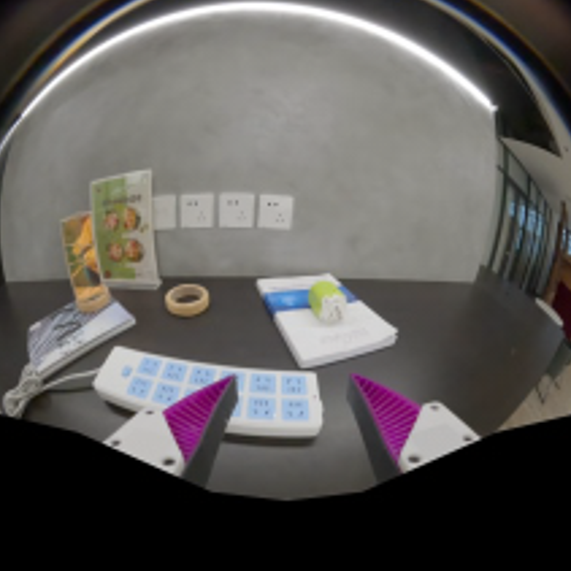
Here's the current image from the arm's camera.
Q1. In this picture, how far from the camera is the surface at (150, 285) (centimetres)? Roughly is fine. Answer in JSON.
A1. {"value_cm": 56}

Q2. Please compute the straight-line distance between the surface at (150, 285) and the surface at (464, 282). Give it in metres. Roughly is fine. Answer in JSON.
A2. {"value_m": 1.18}

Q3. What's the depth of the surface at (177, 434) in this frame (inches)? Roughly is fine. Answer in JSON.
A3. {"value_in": 3}

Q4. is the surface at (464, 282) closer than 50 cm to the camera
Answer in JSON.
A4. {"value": false}

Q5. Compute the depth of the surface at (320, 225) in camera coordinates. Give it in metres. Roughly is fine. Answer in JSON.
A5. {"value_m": 0.63}

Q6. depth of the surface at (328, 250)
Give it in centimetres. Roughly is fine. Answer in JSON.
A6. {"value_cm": 67}

